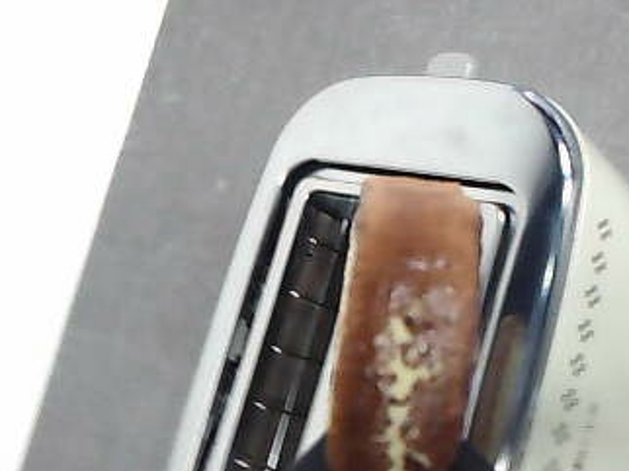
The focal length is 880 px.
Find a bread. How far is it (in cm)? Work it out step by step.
Position in the image: (403, 337)
Edges: (329, 452), (451, 465)
Span in pixels = √((451 - 329)² + (465 - 452)²) = 123 px
Physical span ≈ 1.5 cm
Depth = focal length · physical span / span in pixels = 880 · 1.5 / 123 = 10.7 cm
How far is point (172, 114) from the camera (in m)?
0.74
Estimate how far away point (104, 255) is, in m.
0.73
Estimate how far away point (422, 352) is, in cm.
10.3
